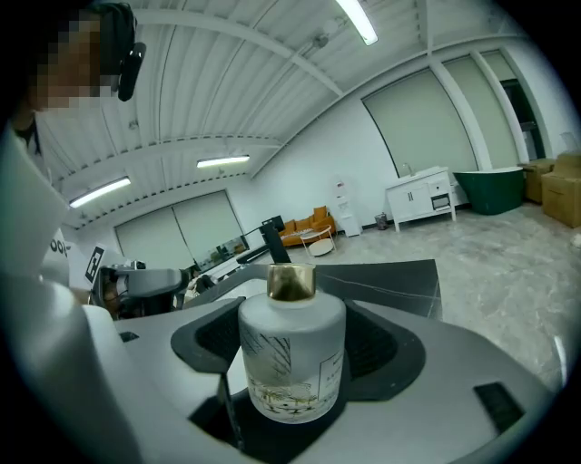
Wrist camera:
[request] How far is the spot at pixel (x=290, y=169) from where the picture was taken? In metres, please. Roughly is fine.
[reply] 3.53
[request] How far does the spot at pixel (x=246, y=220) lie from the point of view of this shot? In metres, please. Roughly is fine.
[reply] 4.51
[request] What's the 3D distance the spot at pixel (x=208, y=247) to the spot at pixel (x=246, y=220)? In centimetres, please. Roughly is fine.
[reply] 151
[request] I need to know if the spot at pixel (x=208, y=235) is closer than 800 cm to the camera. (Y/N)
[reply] Y
